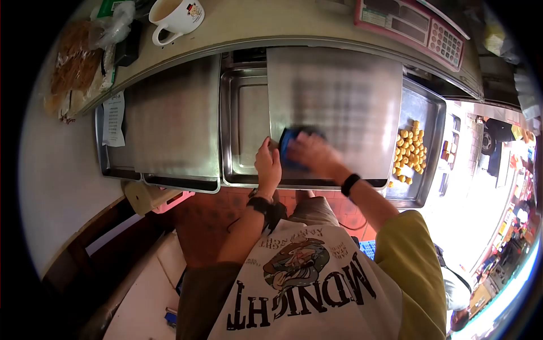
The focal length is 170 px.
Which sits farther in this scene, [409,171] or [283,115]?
[409,171]

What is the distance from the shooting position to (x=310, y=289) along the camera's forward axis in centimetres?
19.8

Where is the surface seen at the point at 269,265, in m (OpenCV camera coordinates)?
(-0.026, 0.166, 0.288)

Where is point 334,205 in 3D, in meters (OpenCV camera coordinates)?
(0.419, 0.246, 1.371)

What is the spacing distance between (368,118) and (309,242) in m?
0.376

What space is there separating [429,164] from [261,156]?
0.856m

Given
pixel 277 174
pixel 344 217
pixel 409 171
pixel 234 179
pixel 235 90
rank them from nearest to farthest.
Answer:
pixel 277 174, pixel 235 90, pixel 234 179, pixel 409 171, pixel 344 217

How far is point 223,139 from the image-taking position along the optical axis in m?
0.544

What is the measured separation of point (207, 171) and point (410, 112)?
2.879ft

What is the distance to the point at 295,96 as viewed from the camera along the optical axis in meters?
0.431

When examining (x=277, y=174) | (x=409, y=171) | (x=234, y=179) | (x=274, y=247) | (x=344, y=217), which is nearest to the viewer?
(x=274, y=247)

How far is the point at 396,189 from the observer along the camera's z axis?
2.441ft

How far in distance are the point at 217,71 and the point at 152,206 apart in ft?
2.815

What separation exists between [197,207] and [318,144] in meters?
1.258

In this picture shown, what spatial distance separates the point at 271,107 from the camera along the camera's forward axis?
45.5cm

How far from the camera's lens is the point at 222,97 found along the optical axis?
19.39 inches

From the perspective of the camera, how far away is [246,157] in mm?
594

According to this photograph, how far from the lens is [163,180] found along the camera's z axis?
59.3 centimetres

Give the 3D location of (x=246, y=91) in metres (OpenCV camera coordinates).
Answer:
(-0.125, -0.277, 0.520)

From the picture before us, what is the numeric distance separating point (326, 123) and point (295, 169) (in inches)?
6.42

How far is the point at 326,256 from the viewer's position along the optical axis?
25.7cm

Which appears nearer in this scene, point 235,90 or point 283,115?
point 283,115
